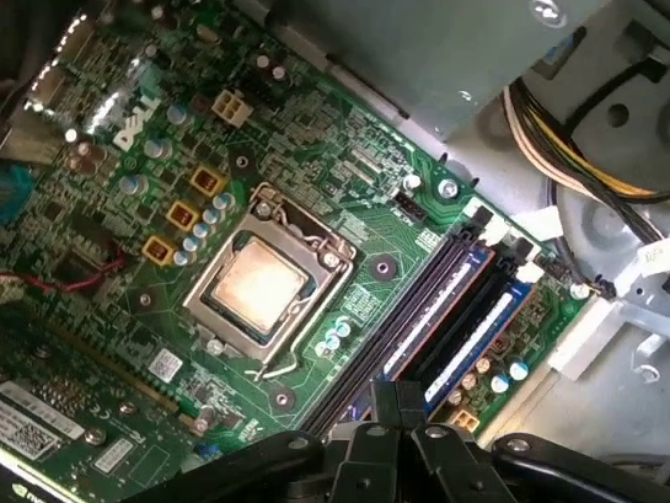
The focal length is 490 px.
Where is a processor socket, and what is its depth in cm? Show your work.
Location: (280, 266)
Edge pixels: (225, 341), (313, 218)
Size in pixels = sqrt((313 - 225)**2 + (341 - 218)**2) = 151 px
Actual size ~ 6.6 cm
Depth = focal length * actual size / size in pixels = 490 * 6.6 / 151 = 21.4 cm
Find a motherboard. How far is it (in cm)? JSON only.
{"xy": [231, 251], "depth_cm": 20.7}
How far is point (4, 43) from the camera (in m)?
0.139
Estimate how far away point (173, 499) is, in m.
0.088
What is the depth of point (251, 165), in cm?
20.7
